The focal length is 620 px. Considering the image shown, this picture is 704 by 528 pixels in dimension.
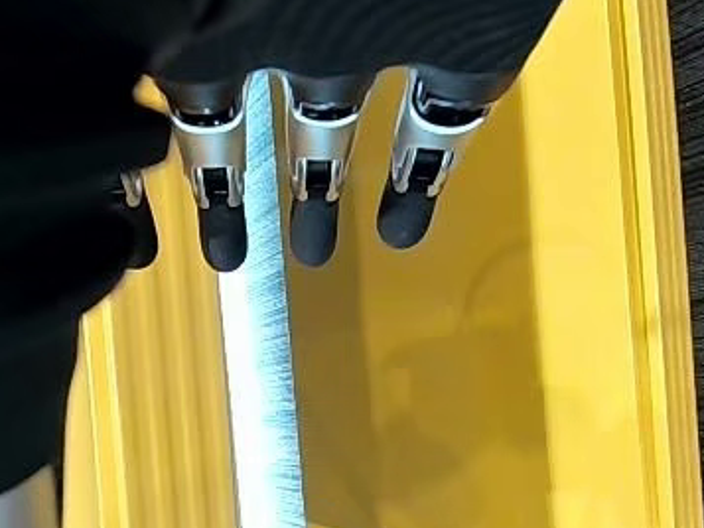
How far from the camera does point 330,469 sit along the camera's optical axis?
68.9 cm

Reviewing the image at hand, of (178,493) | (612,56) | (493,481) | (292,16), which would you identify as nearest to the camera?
(292,16)

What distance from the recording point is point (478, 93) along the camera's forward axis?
0.12 meters

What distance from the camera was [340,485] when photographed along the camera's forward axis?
0.67 meters

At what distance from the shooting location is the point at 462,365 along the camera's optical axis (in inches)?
21.19

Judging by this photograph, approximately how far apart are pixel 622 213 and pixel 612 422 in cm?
13.8

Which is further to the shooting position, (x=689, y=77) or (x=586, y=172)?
(x=689, y=77)

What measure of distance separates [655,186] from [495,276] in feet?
0.42

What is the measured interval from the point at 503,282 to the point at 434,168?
0.37 m

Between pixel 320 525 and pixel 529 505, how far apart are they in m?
0.30

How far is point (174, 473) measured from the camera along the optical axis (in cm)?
18.4

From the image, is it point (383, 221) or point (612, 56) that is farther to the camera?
point (612, 56)

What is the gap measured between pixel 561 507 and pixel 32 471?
47.0cm

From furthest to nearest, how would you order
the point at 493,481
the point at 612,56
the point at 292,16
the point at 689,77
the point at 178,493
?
the point at 689,77 → the point at 493,481 → the point at 612,56 → the point at 178,493 → the point at 292,16

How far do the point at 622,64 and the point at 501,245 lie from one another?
14.0 centimetres

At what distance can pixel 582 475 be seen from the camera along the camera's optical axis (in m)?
0.45

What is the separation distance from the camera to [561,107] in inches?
18.76

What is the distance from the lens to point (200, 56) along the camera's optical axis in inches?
3.10

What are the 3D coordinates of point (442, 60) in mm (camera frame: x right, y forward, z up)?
(11, 90, 26)

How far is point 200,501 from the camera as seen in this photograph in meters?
0.19

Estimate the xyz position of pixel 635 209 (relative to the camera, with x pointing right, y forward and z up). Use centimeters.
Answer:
(17.8, 43.2, 3.1)

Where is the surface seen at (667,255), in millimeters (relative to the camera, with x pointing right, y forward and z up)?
(197, 427, 2)
